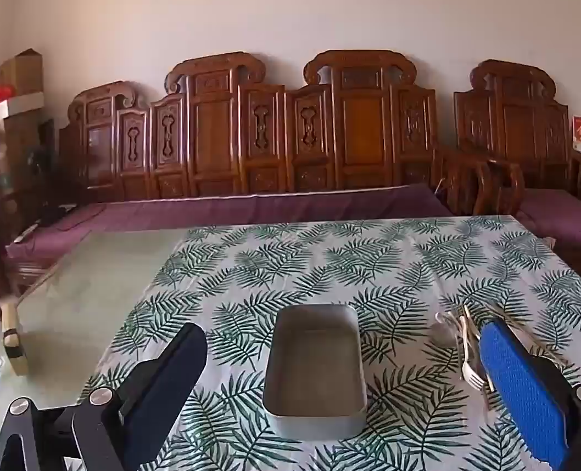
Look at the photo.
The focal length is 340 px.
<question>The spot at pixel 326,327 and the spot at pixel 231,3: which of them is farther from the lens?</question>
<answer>spot at pixel 231,3</answer>
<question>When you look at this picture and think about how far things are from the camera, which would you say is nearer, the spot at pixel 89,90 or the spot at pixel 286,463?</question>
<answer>spot at pixel 286,463</answer>
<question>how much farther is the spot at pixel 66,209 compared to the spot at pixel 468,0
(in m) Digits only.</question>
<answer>0.42</answer>
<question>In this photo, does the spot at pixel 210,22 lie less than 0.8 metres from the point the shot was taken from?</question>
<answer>No.</answer>
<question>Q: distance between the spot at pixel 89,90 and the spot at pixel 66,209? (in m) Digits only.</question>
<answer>0.67</answer>
